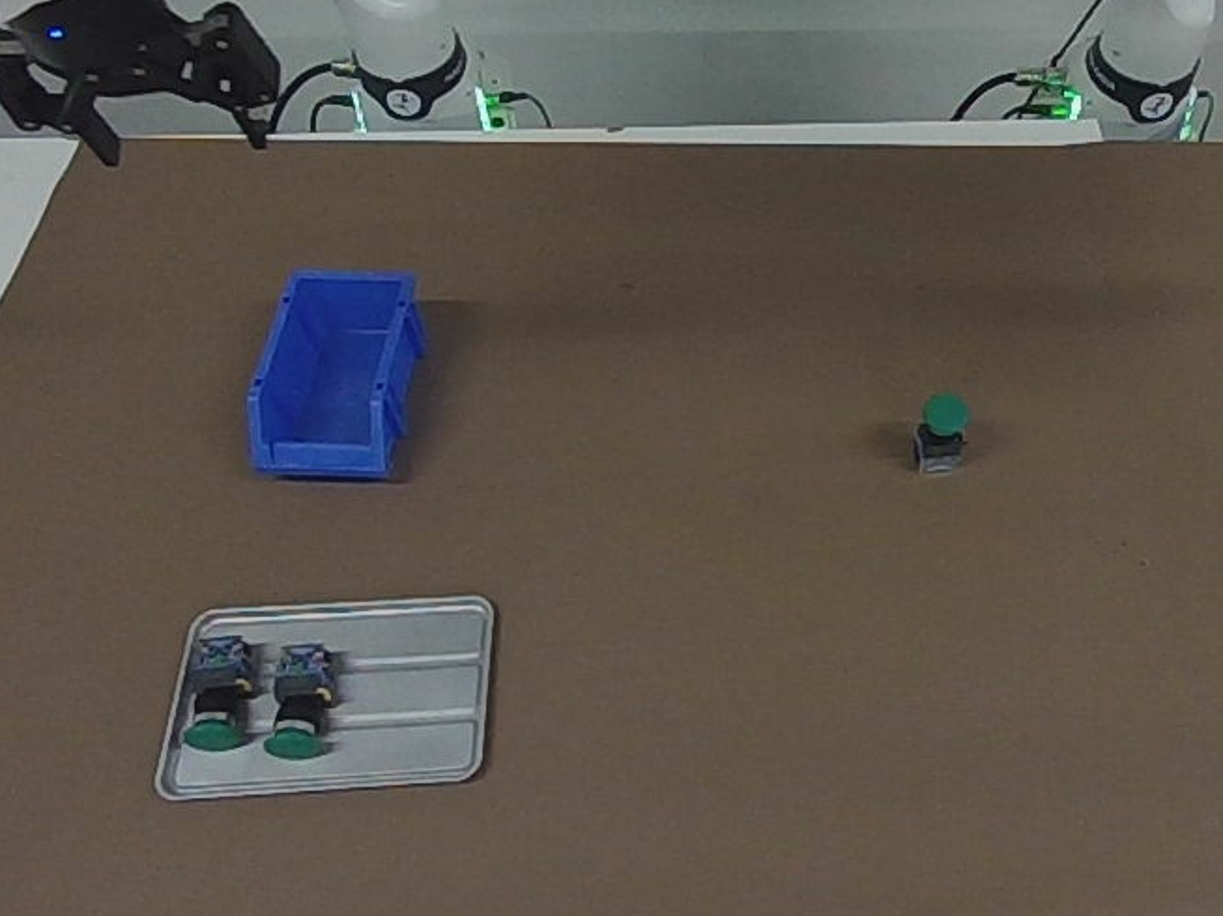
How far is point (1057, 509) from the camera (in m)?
0.99
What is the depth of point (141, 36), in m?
0.61
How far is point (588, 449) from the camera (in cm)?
101.5
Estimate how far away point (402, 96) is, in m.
1.28
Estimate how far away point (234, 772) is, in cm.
84.5
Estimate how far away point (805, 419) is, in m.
1.04
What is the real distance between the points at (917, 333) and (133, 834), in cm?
75.0
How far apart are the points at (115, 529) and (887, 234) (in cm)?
74.9
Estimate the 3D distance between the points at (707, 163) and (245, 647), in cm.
64.4
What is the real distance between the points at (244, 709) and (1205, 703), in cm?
73.3
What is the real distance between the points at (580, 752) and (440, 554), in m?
0.21
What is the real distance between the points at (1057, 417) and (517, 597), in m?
0.50
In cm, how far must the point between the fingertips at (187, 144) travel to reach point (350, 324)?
36.8
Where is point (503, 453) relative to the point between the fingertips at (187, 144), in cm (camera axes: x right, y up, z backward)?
13.2, -21.6, -28.7
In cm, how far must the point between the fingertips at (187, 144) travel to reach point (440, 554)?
38.5
